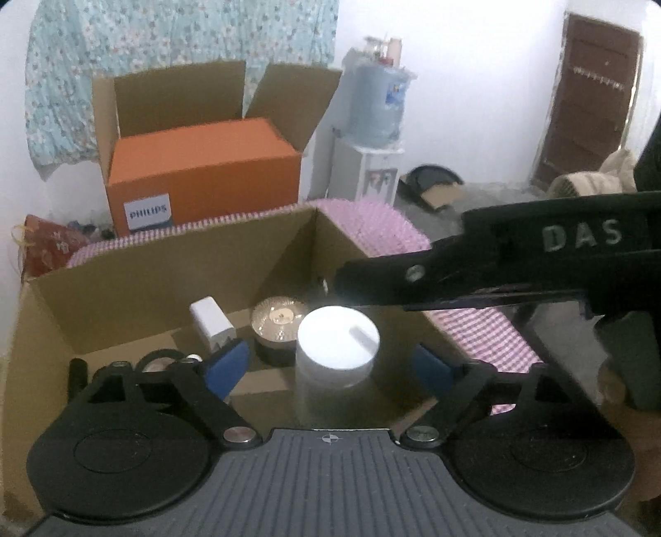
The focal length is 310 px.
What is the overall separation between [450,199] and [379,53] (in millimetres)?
922

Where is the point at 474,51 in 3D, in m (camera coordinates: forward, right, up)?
(1.410, 0.881, 1.365)

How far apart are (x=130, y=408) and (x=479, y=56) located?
2207mm

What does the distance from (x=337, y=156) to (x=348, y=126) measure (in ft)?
0.521

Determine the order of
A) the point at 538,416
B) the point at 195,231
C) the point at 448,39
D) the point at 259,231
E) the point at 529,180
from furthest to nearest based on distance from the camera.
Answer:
the point at 529,180 → the point at 448,39 → the point at 259,231 → the point at 195,231 → the point at 538,416

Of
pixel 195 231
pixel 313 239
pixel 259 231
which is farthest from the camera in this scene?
pixel 313 239

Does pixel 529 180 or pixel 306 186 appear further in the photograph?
pixel 529 180

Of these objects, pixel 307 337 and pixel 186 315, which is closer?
pixel 307 337

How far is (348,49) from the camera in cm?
116.7

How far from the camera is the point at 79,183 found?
937mm

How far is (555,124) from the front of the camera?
2.055 m

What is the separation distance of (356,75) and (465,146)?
1053mm

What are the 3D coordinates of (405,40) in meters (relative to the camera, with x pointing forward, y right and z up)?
(1.231, 0.379, 1.187)

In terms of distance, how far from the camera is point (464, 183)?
2.070 metres

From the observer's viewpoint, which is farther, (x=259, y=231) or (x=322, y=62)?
(x=322, y=62)

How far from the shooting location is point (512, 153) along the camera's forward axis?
2142mm

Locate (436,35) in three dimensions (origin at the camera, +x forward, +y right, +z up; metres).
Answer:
(1.267, 0.579, 1.303)

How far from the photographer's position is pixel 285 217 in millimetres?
290

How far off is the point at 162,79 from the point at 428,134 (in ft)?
4.916

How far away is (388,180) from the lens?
1.442 m

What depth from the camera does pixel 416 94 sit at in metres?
1.467

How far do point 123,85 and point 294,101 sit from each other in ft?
1.640

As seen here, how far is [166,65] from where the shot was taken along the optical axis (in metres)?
0.862
